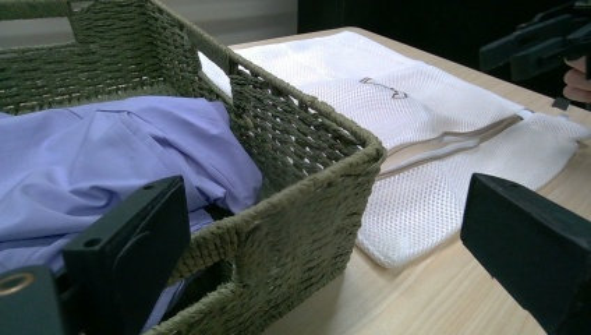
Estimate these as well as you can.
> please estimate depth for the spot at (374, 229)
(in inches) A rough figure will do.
10 in
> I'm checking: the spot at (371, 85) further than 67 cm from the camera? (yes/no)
no
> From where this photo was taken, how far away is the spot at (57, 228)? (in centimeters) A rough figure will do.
17 cm
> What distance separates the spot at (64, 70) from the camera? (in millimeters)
357 mm
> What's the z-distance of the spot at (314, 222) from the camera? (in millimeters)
154 mm
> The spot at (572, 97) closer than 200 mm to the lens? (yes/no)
no
